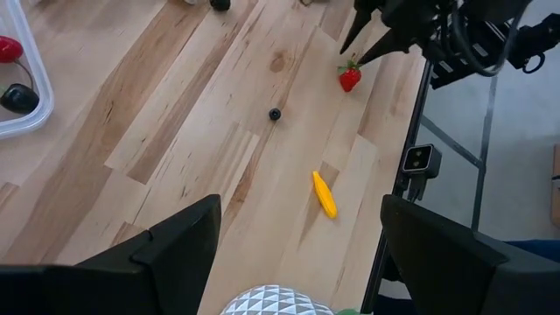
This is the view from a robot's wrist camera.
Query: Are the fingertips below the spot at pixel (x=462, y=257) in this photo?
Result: no
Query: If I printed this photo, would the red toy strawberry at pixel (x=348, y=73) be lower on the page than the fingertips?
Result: no
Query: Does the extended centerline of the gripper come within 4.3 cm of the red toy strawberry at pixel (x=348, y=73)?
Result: no
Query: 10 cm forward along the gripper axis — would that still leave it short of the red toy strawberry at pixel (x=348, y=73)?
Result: yes
